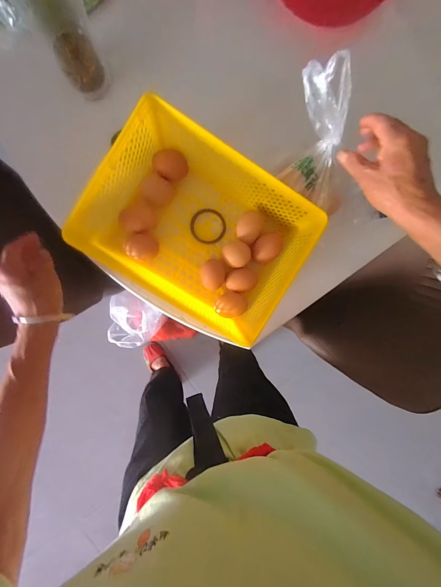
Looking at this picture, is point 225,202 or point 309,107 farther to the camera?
point 225,202

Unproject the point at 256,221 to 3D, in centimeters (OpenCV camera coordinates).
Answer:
(5.7, -11.6, 42.3)

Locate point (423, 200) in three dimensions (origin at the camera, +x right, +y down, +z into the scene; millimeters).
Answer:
(194, -89, 252)

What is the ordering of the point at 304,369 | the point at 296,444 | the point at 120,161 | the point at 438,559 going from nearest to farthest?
the point at 438,559 < the point at 120,161 < the point at 296,444 < the point at 304,369

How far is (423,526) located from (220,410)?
0.477 metres

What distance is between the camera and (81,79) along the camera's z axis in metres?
0.388

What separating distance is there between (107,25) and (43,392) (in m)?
0.552

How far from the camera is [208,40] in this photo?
1.548 feet

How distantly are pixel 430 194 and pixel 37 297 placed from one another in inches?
16.85

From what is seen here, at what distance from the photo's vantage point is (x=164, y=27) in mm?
448

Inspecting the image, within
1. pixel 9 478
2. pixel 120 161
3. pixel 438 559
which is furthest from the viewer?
pixel 120 161

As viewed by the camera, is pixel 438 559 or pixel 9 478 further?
pixel 9 478

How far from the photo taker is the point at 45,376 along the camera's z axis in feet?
1.063

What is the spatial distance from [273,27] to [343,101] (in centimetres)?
28.4

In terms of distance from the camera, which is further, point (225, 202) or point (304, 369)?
point (304, 369)

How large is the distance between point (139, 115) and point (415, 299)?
598 mm

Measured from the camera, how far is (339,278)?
47.2 centimetres

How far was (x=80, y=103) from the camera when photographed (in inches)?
17.34

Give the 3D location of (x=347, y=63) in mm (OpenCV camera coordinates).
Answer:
(137, -249, 287)

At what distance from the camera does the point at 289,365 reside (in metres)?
1.140

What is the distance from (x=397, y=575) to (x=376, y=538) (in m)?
0.022

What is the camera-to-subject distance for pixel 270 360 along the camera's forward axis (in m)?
1.171

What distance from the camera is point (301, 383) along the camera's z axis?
1075 millimetres
